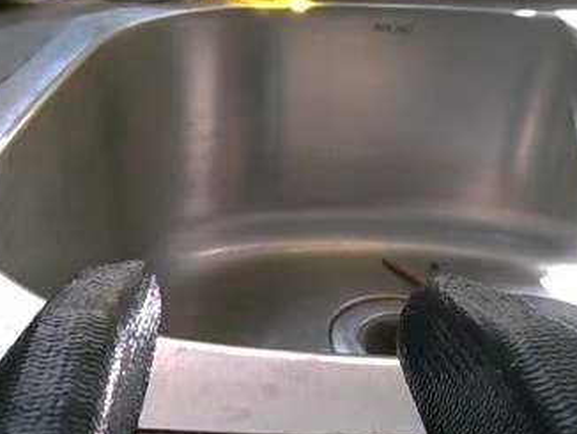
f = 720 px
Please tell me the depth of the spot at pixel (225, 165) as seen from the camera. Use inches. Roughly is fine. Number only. 22
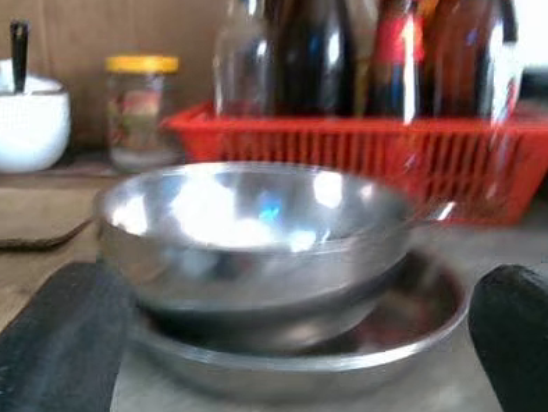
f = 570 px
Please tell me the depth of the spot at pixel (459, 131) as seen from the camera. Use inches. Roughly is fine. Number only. 16
